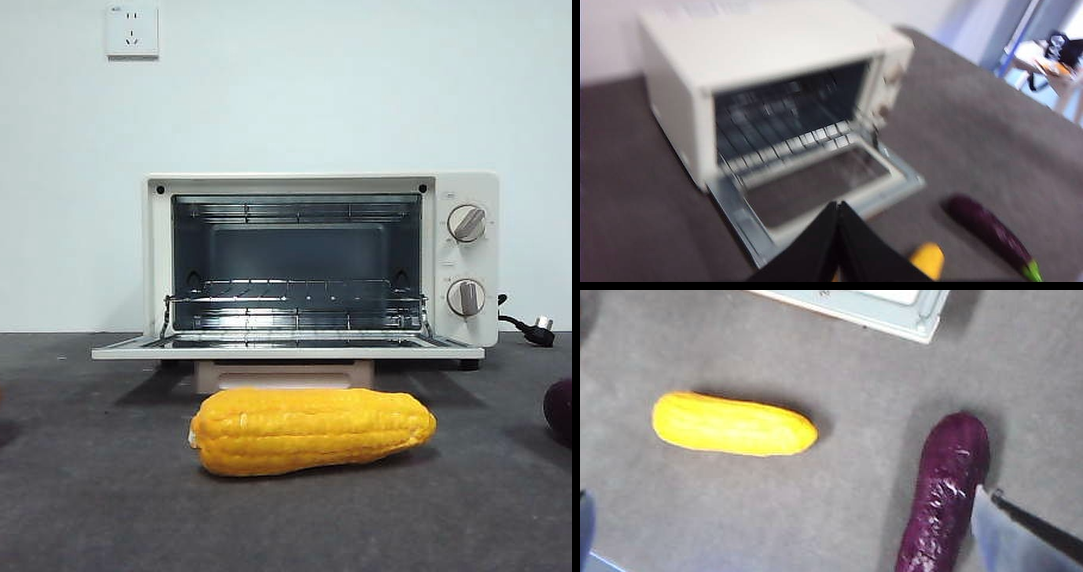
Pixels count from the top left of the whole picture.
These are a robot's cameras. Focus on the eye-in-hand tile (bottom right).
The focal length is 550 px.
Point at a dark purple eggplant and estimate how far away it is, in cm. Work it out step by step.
Pixel: (941, 523)
Edges: (904, 530), (961, 544)
Apparent size = √((961 - 904)² + (544 - 530)²) = 59 px
Physical size ≈ 3.7 cm
Distance = focal length · physical size / apparent size = 550 · 3.7 / 59 = 34.5 cm
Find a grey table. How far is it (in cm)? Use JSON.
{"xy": [1077, 350], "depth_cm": 38.2}
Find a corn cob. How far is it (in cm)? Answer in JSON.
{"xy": [736, 426], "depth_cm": 41.1}
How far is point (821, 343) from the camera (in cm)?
44.8
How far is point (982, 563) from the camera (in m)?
0.373
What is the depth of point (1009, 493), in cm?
37.7
